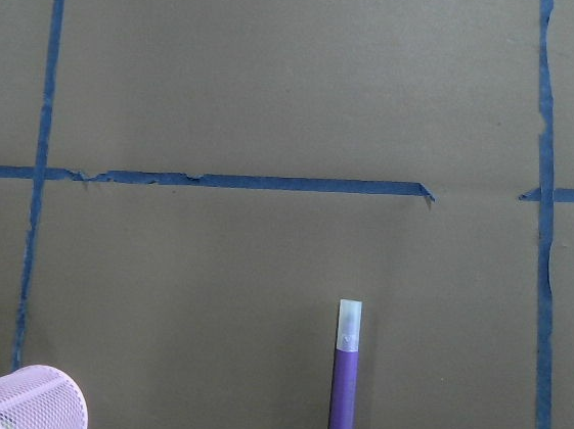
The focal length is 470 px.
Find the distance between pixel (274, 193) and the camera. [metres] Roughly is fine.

approx. 0.37 metres

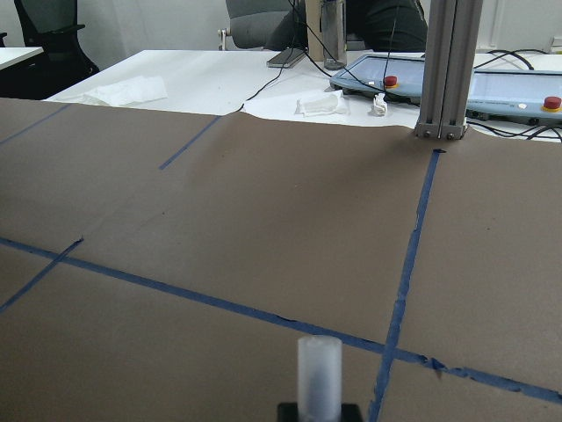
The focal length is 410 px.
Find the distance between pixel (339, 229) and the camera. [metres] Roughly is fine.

approx. 0.48 metres

